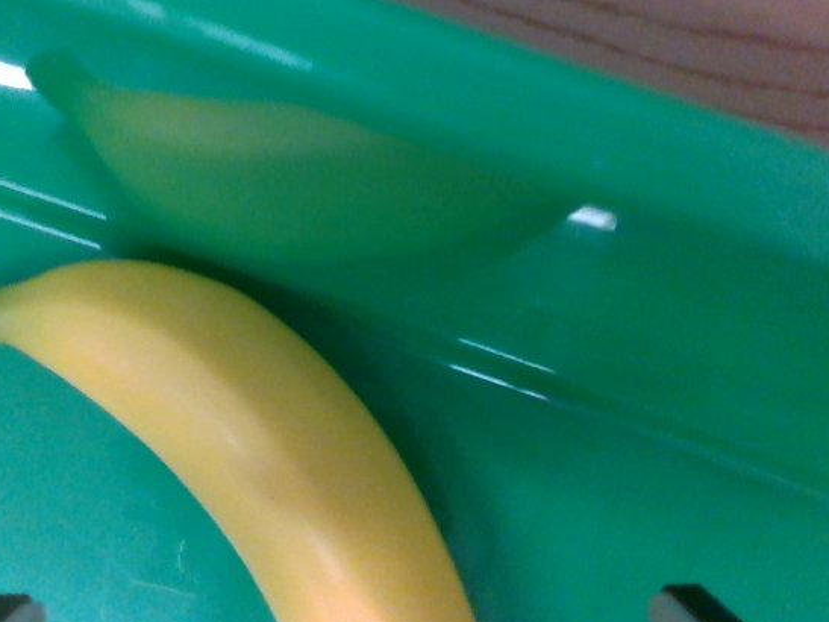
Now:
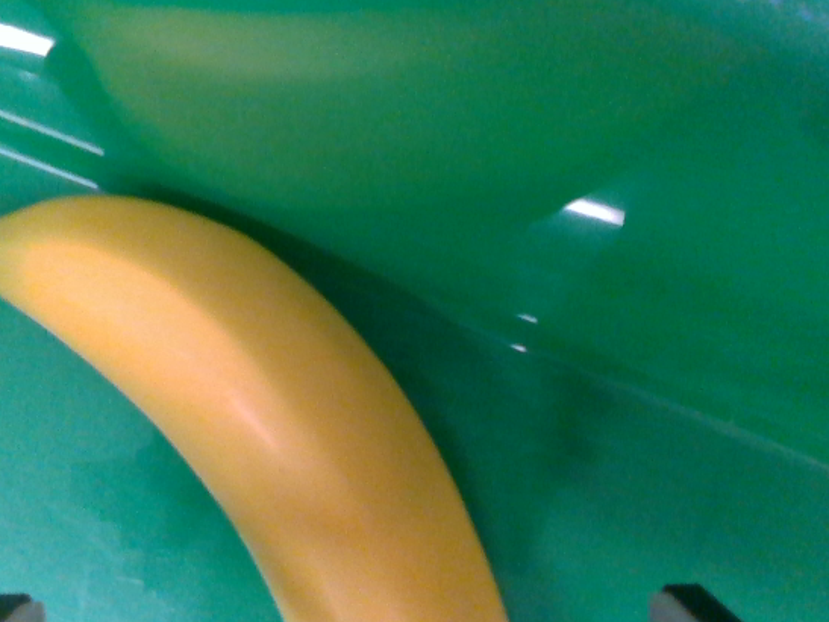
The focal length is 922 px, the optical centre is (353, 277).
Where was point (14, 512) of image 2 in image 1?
[37, 539]
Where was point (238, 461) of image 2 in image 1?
[236, 491]
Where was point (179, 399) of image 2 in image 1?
[183, 439]
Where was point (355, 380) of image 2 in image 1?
[334, 415]
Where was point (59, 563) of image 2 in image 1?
[79, 583]
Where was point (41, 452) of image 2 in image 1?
[59, 485]
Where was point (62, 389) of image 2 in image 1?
[76, 428]
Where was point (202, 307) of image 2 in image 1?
[200, 358]
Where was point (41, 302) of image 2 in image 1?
[59, 358]
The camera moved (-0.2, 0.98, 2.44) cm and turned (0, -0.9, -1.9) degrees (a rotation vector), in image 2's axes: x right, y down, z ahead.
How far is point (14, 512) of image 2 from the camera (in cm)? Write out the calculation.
Match in image 1: (37, 539)
Lens distortion: small
Corrected for the turn = (37, 539) rotated by (0, 0.9, 1.9) degrees = (45, 527)
Parallax in x = 45 - 14 = 31 px
Pixels from centre = 45 - 353 = -308 px
Depth = (focal length * move right - pixels from centre * move ahead) / parallax = (922 * (-0.2) - (-308) * 2.44) / 31 = (-184.4 - (-751.52)) / 31 = 567.12 / 31 = 18.3 cm
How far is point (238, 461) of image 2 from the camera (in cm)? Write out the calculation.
Match in image 1: (236, 491)
Lens distortion: small
Corrected for the turn = (236, 491) rotated by (0, 0.9, 1.9) degrees = (244, 487)
Parallax in y = 487 - 461 = 26 px
Pixels from centre = 487 - 277 = 210 px
Depth = (focal length * move down - pixels from centre * move ahead) / parallax = (922 * 0.98 - 210 * 2.44) / 26 = (903.56 - 512.4) / 26 = 391.16 / 26 = 15.0 cm
